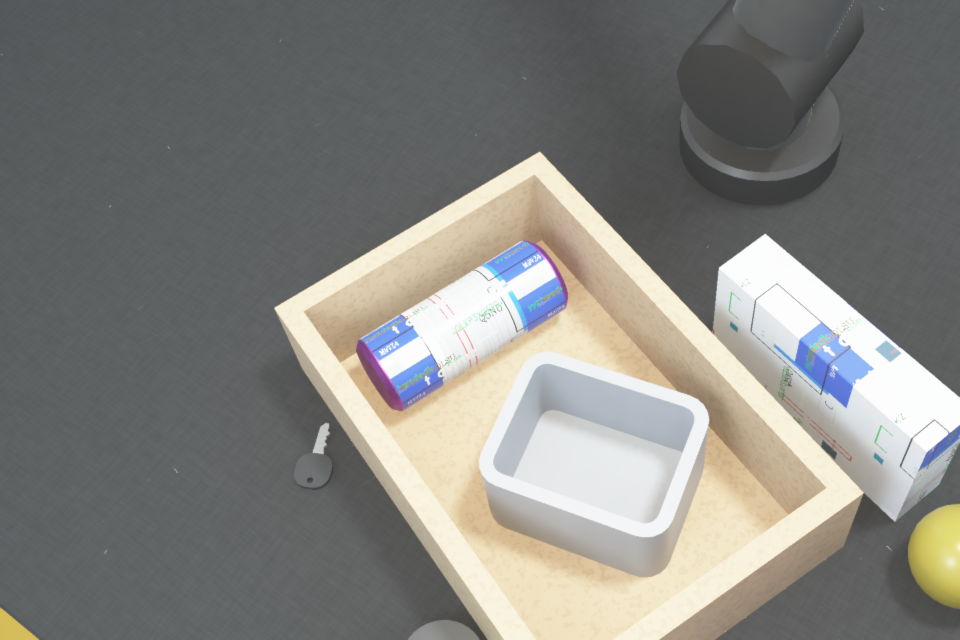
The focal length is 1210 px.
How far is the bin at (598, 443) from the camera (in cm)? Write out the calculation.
Physical size ≈ 10.8 cm
Opposite edges: (560, 548), (624, 375)
Size in the image = √((624 − 560)² + (548 − 375)²) = 184 px
Depth = focal length × physical size ÷ size in the image = 1210 × 10.8 ÷ 184 = 71.0 cm
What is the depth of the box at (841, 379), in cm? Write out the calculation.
Physical size ≈ 17.1 cm
Opposite edges: (721, 267), (942, 474)
Size in the image = √((942 − 721)² + (474 − 267)²) = 303 px
Depth = focal length × physical size ÷ size in the image = 1210 × 17.1 ÷ 303 = 68.3 cm
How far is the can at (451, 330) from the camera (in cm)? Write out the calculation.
Physical size ≈ 13.7 cm
Opposite edges: (371, 381), (555, 266)
Size in the image = √((555 − 371)² + (381 − 266)²) = 217 px
Depth = focal length × physical size ÷ size in the image = 1210 × 13.7 ÷ 217 = 76.4 cm
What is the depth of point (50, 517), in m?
0.770
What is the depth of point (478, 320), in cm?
75.4
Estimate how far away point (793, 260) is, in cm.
70.1
